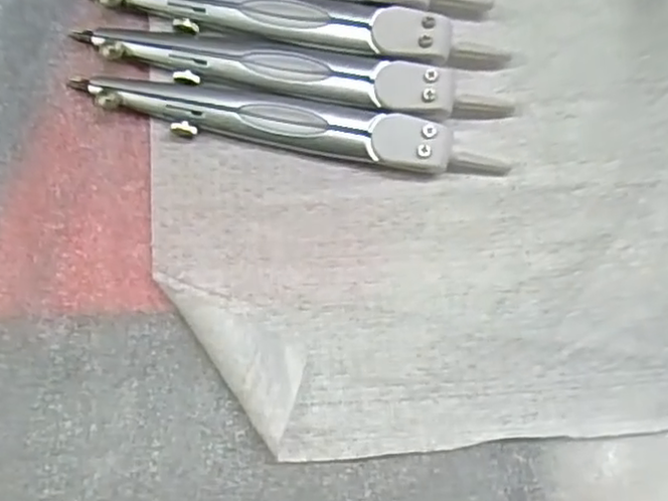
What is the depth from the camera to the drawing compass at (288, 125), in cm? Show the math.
Edge pixels: (91, 96), (500, 161)
True size across the line of sight ≈ 12.3 cm
Size in pixels = sqrt((500 - 91)^2 + (161 - 96)^2) = 414 px
Focal length ≈ 700 px
Distance = focal length * true size / size in pixels = 700 * 12.3 / 414 = 20.8 cm
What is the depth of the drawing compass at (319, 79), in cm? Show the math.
Edge pixels: (91, 45), (508, 102)
True size across the line of sight ≈ 12.5 cm
Size in pixels = sqrt((508 - 91)^2 + (102 - 45)^2) = 421 px
Distance = focal length * true size / size in pixels = 700 * 12.5 / 421 = 20.8 cm
